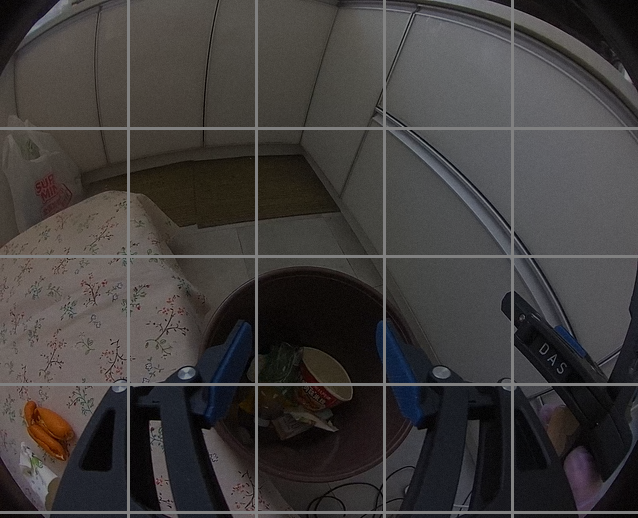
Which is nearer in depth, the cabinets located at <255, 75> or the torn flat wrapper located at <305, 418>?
Out of the cabinets located at <255, 75> and the torn flat wrapper located at <305, 418>, closest to the camera is the torn flat wrapper.
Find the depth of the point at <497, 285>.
Looking through the camera, the point at <497, 285> is about 0.341 metres away.
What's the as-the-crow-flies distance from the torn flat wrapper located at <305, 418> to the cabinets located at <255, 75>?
From the torn flat wrapper located at <305, 418> to the cabinets located at <255, 75> it is 0.965 metres.
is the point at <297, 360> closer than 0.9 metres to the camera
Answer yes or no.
Yes
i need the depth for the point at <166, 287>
In this image, the depth of the point at <166, 287> is roughly 0.281 metres.
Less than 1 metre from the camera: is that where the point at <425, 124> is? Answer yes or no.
Yes
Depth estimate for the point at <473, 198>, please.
The picture puts the point at <473, 198> at a depth of 0.360 metres.
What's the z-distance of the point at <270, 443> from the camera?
As far as I can tell, the point at <270, 443> is 0.360 metres from the camera.
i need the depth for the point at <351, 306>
In this image, the depth of the point at <351, 306> is roughly 0.338 metres.
